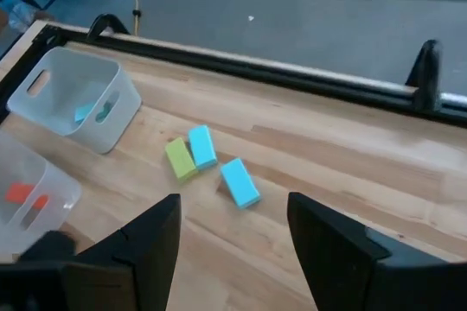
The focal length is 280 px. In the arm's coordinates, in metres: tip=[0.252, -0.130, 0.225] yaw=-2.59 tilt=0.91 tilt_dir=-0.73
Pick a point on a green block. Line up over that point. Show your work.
Green block: at (180, 159)
Spot straight below the gripper: (294, 271)
Error right in the image: about -0.136 m
Error up in the image: about 0.151 m
Image right, in the arm's axes = (cos(yaw), sin(yaw)) = (cos(-2.59), sin(-2.59)) = (-0.852, -0.524)
Image up, in the arm's axes = (-sin(yaw), cos(yaw)) = (0.524, -0.852)
Move = error right * image right + error up * image up = -0.136 * (-0.852, -0.524) + 0.151 * (0.524, -0.852) = (0.195, -0.057) m
Goal = tip + move = (0.252, -0.130) + (0.195, -0.057) = (0.447, -0.187) m
Distance to move = sqrt(0.195^2 + (-0.057)^2) = 0.203 m
Lined up before moving (within 0.02 m)? 0.203 >= 0.02, so no
